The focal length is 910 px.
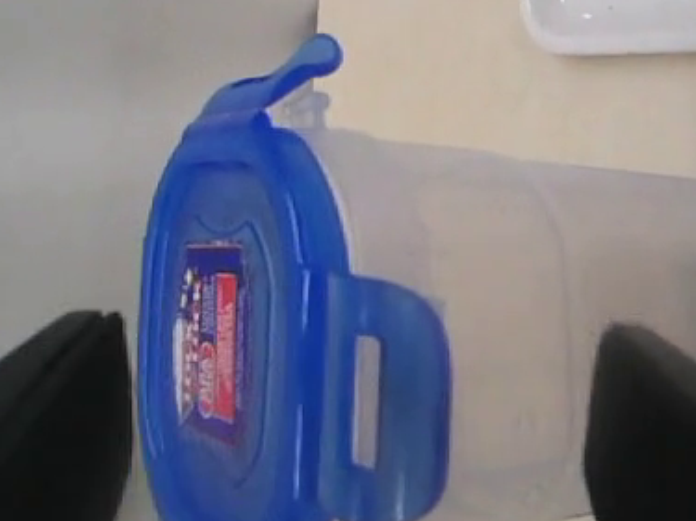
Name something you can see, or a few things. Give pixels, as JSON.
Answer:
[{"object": "blue lid", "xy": [216, 338]}, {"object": "clear container", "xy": [574, 245]}]

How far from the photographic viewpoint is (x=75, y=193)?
1.681 feet

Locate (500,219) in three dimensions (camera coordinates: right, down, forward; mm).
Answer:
(26, -7, 157)

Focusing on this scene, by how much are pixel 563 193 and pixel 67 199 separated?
1.286ft

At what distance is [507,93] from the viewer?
39.4 cm

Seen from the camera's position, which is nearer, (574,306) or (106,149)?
(574,306)

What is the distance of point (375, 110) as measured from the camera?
506 mm

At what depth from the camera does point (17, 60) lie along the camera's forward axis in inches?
19.28

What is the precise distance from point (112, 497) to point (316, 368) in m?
0.03

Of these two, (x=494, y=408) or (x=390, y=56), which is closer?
(x=494, y=408)

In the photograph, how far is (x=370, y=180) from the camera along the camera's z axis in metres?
0.15

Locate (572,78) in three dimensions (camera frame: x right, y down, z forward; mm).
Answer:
(89, -72, 354)

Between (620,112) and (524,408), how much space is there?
20.5 centimetres

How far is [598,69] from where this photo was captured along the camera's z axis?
1.113ft

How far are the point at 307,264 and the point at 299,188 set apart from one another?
0.041ft

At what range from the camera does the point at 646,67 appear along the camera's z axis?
0.32 meters

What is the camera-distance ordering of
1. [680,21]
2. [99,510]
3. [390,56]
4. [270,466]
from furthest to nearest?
1. [390,56]
2. [680,21]
3. [270,466]
4. [99,510]

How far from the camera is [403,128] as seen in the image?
1.572 ft
